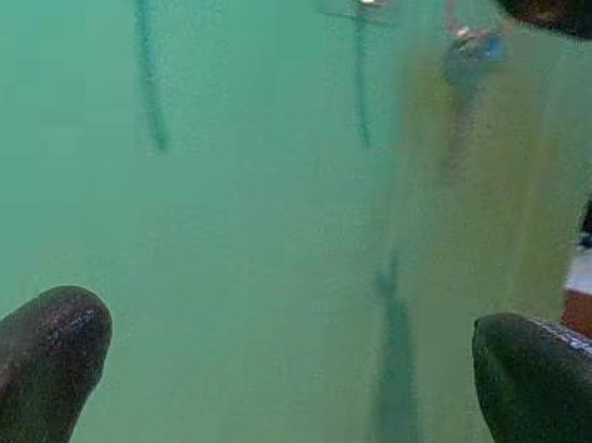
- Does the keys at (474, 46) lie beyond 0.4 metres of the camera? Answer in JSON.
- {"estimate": false}
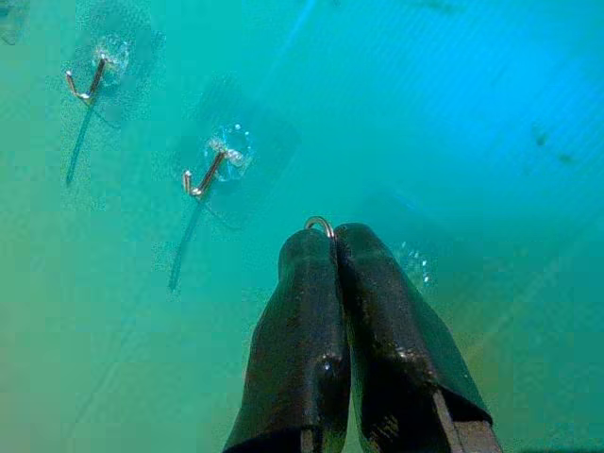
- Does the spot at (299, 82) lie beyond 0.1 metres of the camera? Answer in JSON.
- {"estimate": true}
